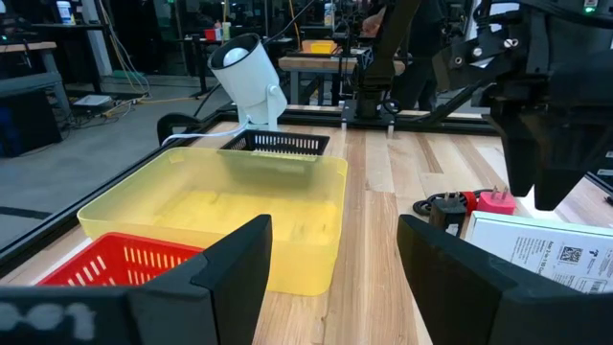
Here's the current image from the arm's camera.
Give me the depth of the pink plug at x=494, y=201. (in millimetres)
376 mm.
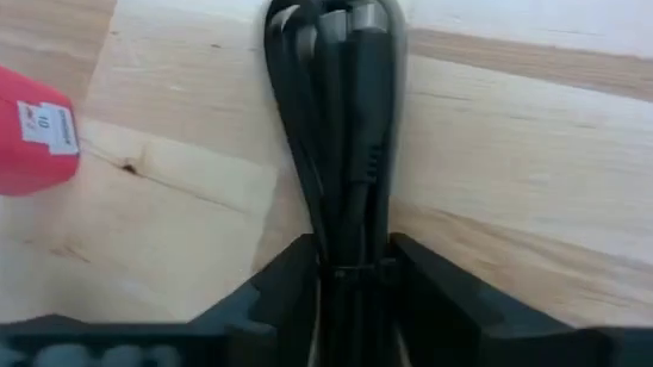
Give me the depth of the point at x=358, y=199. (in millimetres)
90 mm.
